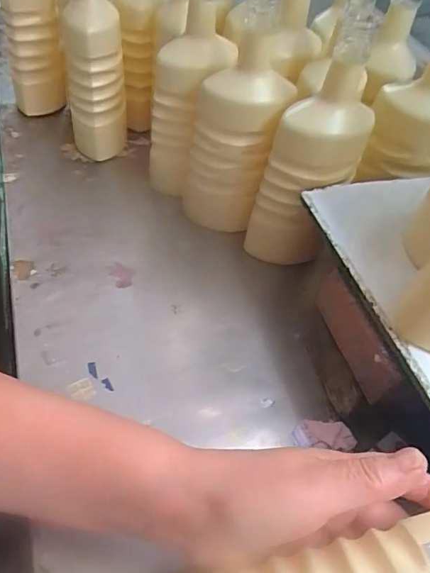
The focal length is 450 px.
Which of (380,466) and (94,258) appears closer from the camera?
(380,466)

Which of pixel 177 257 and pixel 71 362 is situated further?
pixel 177 257

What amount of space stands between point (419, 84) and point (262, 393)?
342 mm

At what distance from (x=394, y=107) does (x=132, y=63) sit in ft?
1.15

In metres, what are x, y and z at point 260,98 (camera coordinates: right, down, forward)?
(0.044, -0.185, 0.464)

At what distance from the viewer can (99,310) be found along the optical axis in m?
0.49

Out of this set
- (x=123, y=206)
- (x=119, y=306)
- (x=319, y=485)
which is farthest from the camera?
(x=123, y=206)

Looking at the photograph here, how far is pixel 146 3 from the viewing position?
578mm

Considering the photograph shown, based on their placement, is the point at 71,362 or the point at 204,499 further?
the point at 71,362

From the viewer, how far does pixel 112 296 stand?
506 millimetres

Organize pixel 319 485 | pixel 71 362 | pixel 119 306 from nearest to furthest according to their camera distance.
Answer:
pixel 319 485
pixel 71 362
pixel 119 306

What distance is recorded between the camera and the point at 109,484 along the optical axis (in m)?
0.23

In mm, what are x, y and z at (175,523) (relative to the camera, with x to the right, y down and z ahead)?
(-21, 122, 228)

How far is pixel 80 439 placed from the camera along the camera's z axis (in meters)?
0.24

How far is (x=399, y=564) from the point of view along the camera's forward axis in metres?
0.23

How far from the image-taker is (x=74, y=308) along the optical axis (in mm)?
486

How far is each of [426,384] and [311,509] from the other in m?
0.16

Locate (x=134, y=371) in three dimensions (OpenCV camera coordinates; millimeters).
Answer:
(-81, 85, 443)

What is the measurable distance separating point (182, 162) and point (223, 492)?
0.43 m

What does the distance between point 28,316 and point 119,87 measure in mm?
340

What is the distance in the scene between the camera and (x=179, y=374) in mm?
449

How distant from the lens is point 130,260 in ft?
1.78

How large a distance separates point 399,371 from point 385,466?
14.7 cm
